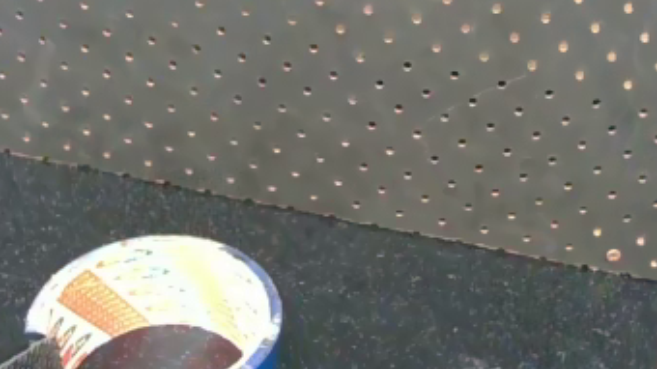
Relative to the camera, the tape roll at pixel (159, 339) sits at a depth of 30cm.
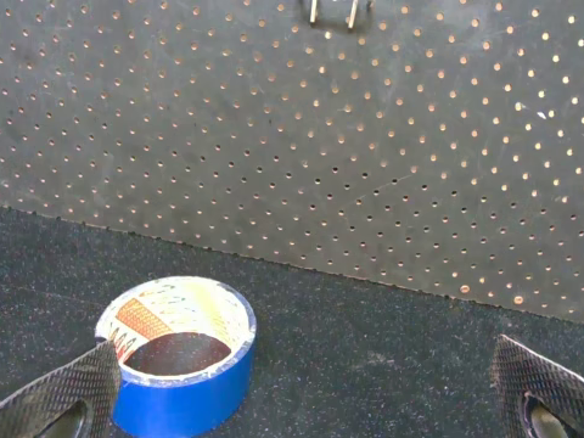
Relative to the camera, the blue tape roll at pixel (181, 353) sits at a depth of 28cm.
